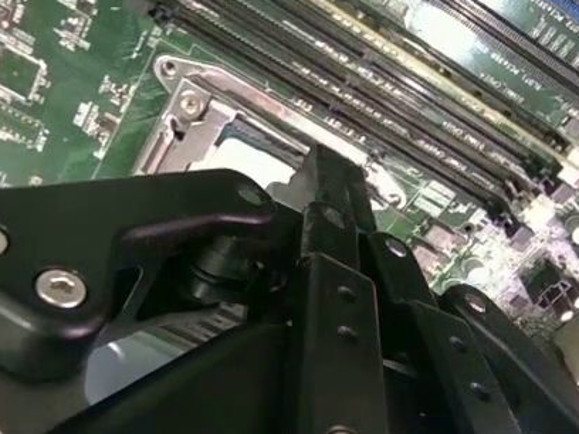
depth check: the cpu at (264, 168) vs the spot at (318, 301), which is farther The cpu at (264, 168).
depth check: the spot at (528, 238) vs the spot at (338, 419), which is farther The spot at (528, 238).
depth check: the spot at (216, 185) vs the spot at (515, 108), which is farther The spot at (515, 108).
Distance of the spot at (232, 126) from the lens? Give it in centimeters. 19.8 centimetres.
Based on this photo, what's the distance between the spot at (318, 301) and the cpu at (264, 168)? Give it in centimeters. 12.1 centimetres.
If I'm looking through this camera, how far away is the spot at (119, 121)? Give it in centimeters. 20.5 centimetres.
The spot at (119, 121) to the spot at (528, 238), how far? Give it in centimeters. 15.4 centimetres.
